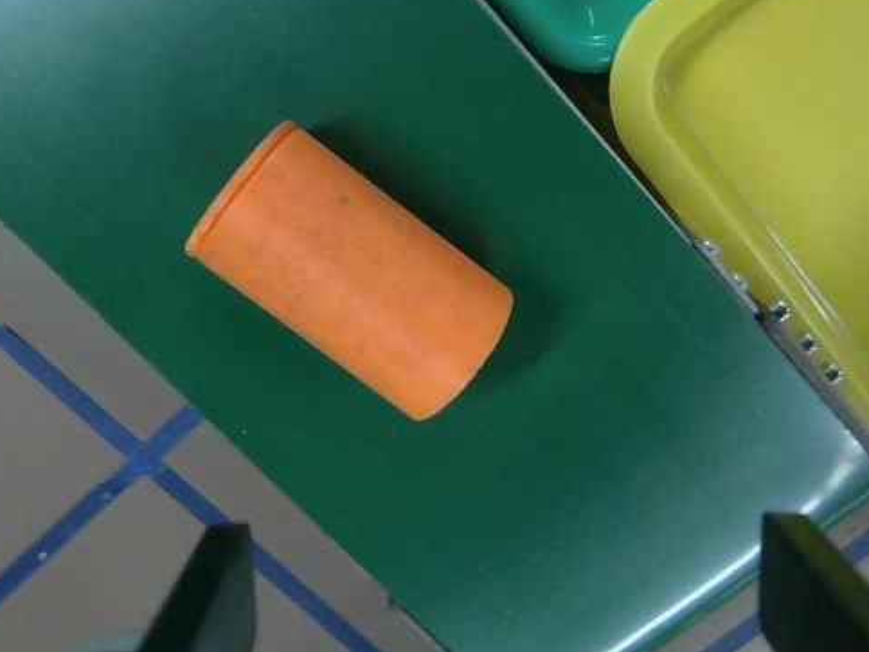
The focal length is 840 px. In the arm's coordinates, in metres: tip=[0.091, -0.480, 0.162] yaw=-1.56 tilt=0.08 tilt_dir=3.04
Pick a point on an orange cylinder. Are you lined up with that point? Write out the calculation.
Orange cylinder: pixel (301, 235)
Where the gripper would land: (480, 360)
Error right in the picture ≈ -0.047 m
Error up in the picture ≈ 0.048 m
Picture right, in the arm's axes = (cos(yaw), sin(yaw)) = (cos(-1.56), sin(-1.56)) = (0.011, -1.000)
Picture up, in the arm's axes = (-sin(yaw), cos(yaw)) = (1.000, 0.011)
Move = error right × picture right + error up × picture up = -0.047 × (0.011, -1.000) + 0.048 × (1.000, 0.011) = (0.047, 0.048) m
New position = tip + move = (0.091, -0.480) + (0.047, 0.048) = (0.138, -0.432) m
Distance to move = √(0.047² + 0.048²) = 0.067 m
Lined up (within 0.02 m)? 0.067 ≥ 0.02, so no
